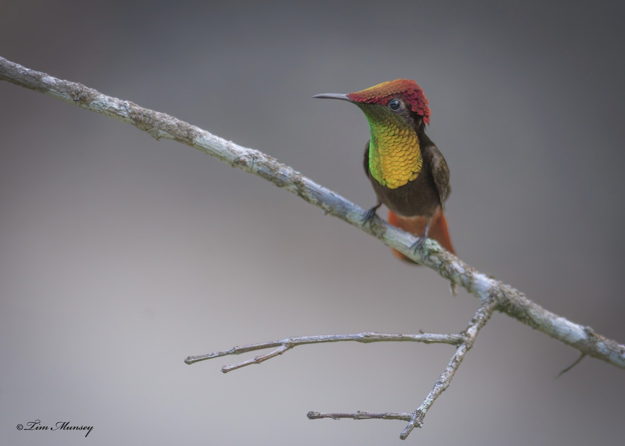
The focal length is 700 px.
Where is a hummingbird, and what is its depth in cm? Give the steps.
Position in the image: (403, 160)
Edge pixels: (381, 84), (447, 249)
Size in pixels = sqrt((447 - 381)^2 + (249 - 84)^2) = 178 px
True size: about 6.2 cm
Depth = focal length * true size / size in pixels = 700 * 6.2 / 178 = 24.4 cm
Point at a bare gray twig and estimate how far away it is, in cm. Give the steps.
Position in the image: (321, 339)
Edge pixels: (184, 360), (464, 335)
Size in pixels = sqrt((464 - 184)^2 + (360 - 335)^2) = 281 px
True size: about 8.4 cm
Depth = focal length * true size / size in pixels = 700 * 8.4 / 281 = 20.9 cm
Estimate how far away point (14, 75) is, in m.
0.214
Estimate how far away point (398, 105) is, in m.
0.226
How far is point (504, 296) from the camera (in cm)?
25.0
